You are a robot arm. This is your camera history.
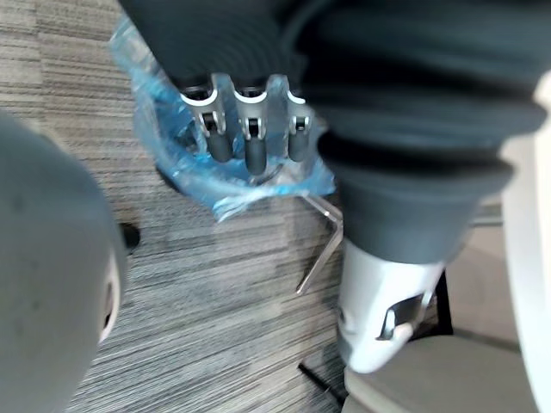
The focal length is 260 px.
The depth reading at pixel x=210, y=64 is 8.0 cm.
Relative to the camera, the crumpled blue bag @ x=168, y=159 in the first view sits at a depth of 30.0 cm.
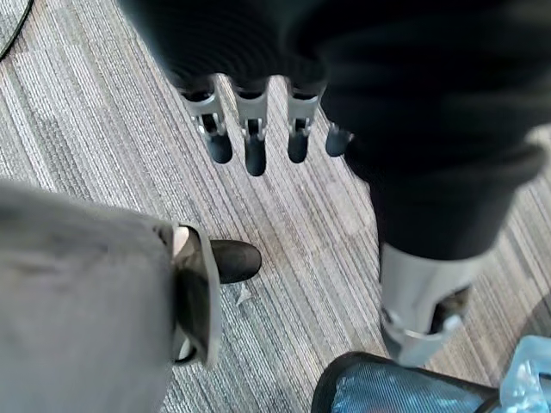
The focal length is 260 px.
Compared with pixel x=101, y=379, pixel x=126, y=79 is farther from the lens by 34.6 cm.
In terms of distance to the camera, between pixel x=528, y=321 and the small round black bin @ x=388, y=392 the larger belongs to pixel x=528, y=321.
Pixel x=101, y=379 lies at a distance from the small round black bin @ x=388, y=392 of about 36.7 cm.
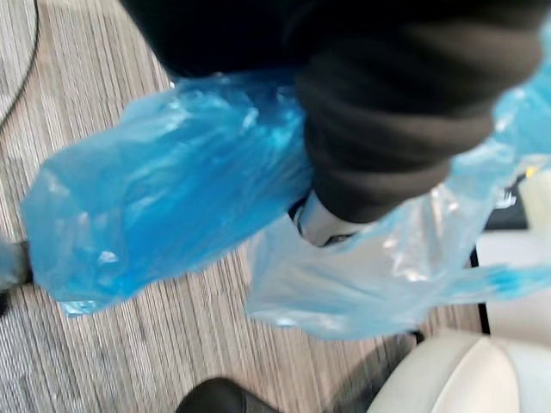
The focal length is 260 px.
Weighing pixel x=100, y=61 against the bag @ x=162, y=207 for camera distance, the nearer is the bag @ x=162, y=207.
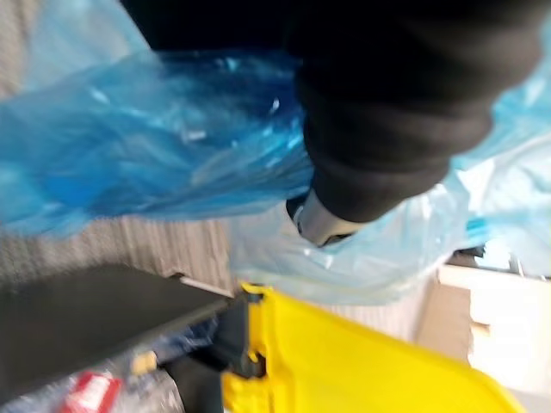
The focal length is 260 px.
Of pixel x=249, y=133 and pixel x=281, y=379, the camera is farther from pixel x=281, y=379.
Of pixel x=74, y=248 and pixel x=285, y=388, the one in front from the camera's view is pixel x=285, y=388.
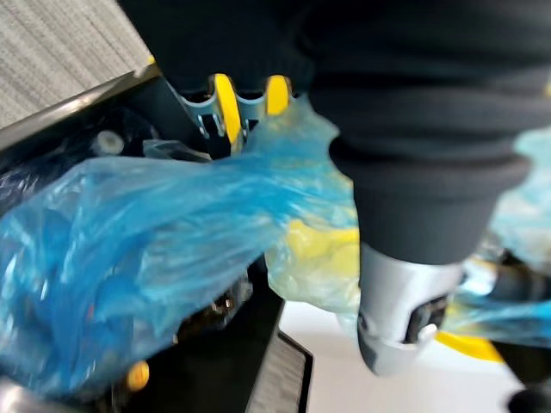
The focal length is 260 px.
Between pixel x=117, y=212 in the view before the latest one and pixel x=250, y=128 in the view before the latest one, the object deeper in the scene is pixel x=117, y=212 in the view before the latest one.
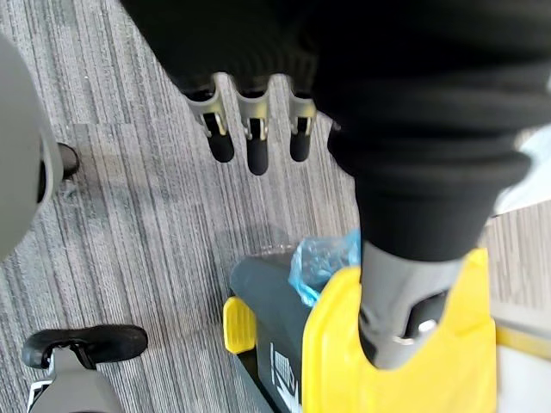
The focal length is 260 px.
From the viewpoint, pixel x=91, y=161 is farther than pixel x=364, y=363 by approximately 28.0 cm.
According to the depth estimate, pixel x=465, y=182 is 6.1 cm from the camera.
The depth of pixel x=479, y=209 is 6.7 cm.
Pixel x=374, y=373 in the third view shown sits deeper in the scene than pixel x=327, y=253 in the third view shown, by 89.0 cm.
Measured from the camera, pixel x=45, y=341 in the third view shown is 43.5 cm away.
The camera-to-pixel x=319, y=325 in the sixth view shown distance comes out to 23.1 cm.
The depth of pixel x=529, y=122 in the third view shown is 11.5 cm.
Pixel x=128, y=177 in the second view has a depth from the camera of 38.0 cm.
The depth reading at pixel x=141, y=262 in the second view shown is 8.0 cm.
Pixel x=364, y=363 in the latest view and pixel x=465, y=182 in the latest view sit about 22.4 cm from each other.
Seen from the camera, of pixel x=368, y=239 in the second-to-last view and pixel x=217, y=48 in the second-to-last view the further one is pixel x=368, y=239 in the second-to-last view.
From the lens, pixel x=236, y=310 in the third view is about 67.4 cm away.
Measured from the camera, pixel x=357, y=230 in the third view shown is 7.6 cm away.
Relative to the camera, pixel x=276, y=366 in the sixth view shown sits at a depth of 38.5 cm.
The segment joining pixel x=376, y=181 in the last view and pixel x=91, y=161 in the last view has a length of 61.2 cm.
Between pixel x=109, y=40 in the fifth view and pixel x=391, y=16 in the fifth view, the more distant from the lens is pixel x=109, y=40 in the fifth view.
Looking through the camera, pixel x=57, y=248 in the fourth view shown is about 48.9 cm away.
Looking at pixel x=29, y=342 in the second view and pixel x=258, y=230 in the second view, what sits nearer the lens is pixel x=29, y=342 in the second view.
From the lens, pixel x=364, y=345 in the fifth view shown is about 10.8 cm away.
